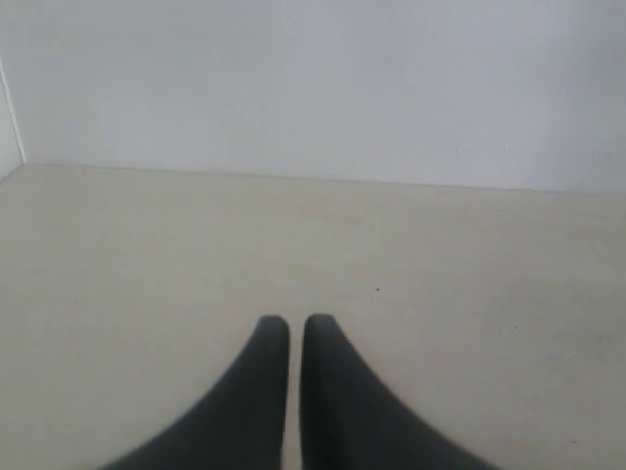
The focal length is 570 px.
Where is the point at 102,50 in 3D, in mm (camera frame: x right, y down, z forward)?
(-237, -208, 641)

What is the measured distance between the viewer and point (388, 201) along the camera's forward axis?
651 mm

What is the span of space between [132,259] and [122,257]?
12 mm

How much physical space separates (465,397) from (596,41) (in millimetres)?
407

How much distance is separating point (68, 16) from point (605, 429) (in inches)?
24.96

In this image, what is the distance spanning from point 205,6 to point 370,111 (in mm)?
212

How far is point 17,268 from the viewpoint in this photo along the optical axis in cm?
53.7

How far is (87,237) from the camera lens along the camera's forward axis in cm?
58.4

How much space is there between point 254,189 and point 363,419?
2.010 ft

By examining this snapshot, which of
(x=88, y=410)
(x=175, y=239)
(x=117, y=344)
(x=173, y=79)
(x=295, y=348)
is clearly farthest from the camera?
(x=173, y=79)

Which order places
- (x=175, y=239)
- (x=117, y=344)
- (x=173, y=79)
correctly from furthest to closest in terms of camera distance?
(x=173, y=79)
(x=175, y=239)
(x=117, y=344)

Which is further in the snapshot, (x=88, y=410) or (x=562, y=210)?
(x=562, y=210)

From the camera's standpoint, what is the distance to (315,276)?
0.520 metres

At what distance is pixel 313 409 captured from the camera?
0.081 metres

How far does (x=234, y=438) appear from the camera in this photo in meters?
0.069

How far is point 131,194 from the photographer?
670 mm

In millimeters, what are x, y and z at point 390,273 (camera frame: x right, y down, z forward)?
(71, 35, 526)

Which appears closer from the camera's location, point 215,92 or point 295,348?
point 295,348

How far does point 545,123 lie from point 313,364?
62.2 centimetres

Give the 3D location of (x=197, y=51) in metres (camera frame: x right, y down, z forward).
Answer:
(-0.128, -0.203, 0.630)

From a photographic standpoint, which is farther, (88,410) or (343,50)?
(343,50)

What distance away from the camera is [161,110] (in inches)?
26.51

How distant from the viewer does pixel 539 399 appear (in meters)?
0.395
